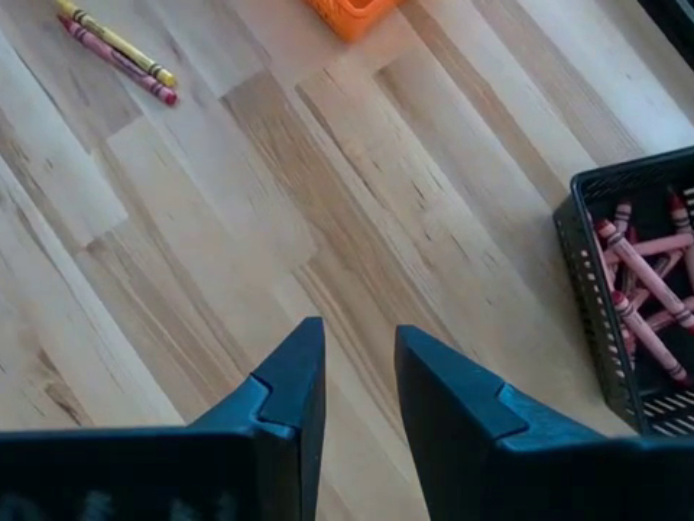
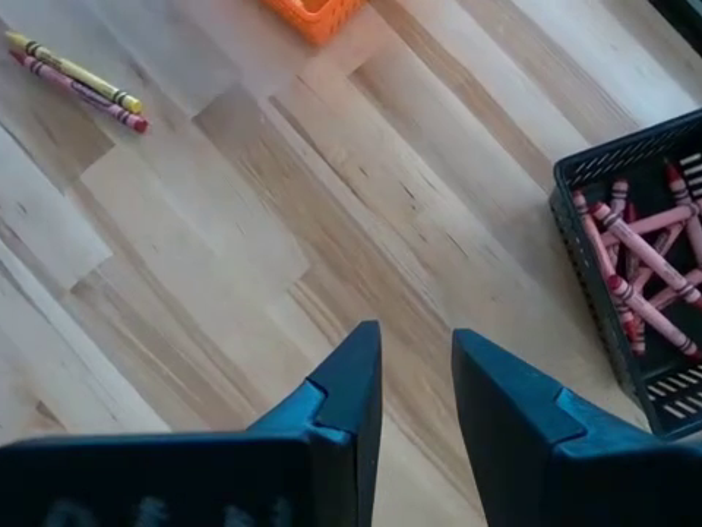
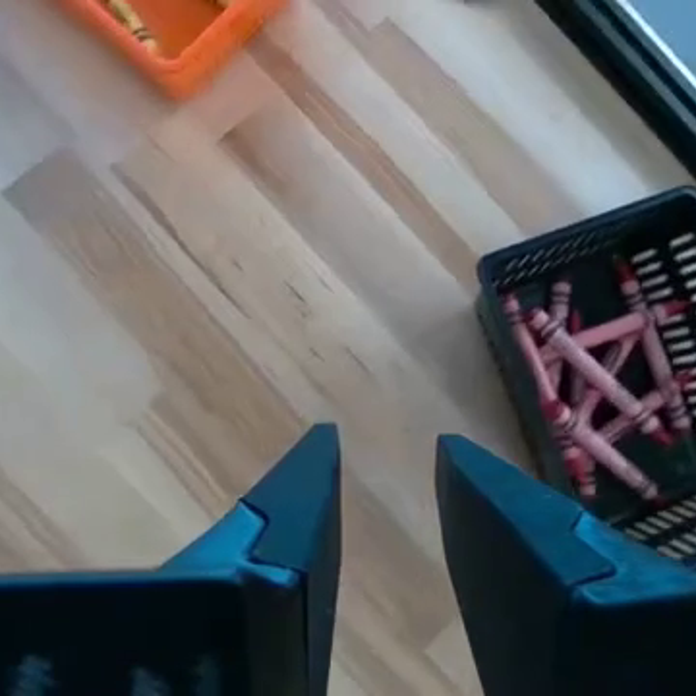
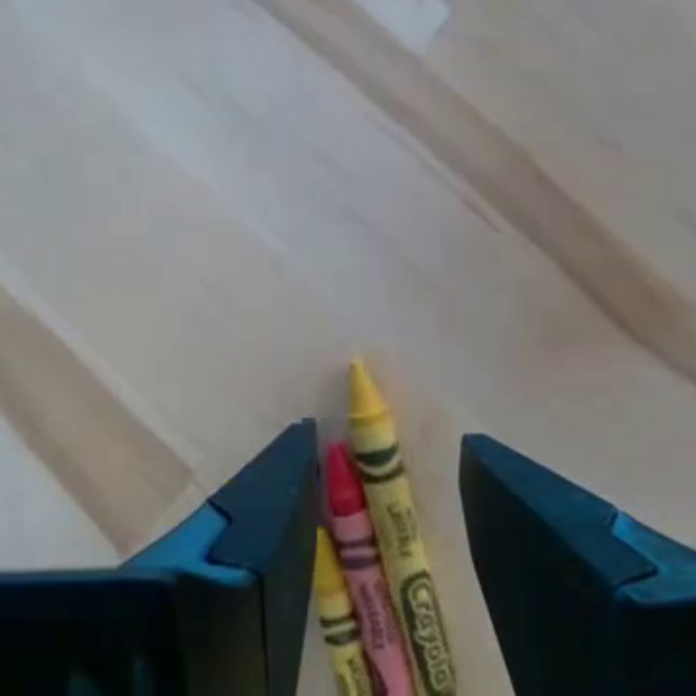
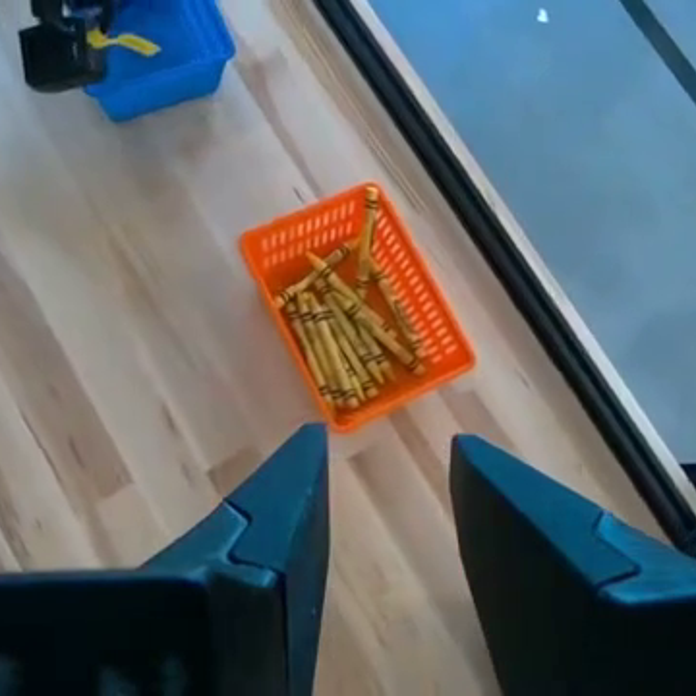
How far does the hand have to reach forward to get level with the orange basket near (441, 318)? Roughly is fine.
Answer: 33 cm.
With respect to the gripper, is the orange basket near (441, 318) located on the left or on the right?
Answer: Right.
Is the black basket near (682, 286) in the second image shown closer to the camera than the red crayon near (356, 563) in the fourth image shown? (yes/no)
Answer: No.
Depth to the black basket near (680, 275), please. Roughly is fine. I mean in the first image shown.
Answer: 30 cm.
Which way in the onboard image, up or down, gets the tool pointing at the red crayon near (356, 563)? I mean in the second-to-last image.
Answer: Down.
